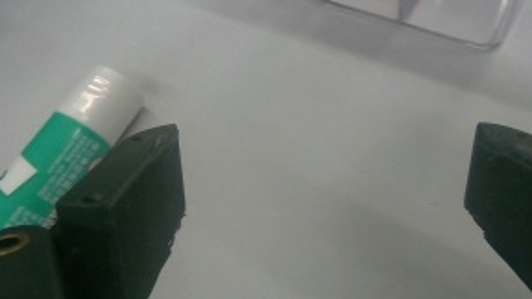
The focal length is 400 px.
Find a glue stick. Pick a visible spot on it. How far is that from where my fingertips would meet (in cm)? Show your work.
Where the fingertips would meet: pixel (328, 174), depth ≈ 11.2 cm
Glue stick: pixel (45, 179), depth ≈ 14.5 cm
Ahead = object depth − fingertip depth = 14.5 − 11.2 = 3.3 cm
Right of the fingertips ≈ -10.0 cm
Down from the fingertips ≈ 0.4 cm
Straight-line distance = √(ahead² + right² + down²) = √(3.3² + (-10.0)² + 0.4²) = 10.5 cm
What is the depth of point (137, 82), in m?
0.191
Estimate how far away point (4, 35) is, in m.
0.226
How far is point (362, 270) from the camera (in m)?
0.132
